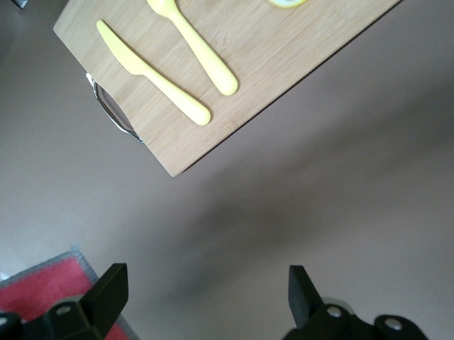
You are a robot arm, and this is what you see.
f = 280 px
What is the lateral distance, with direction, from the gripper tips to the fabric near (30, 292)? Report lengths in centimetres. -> left 10.3
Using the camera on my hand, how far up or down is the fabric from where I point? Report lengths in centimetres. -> down 0.9
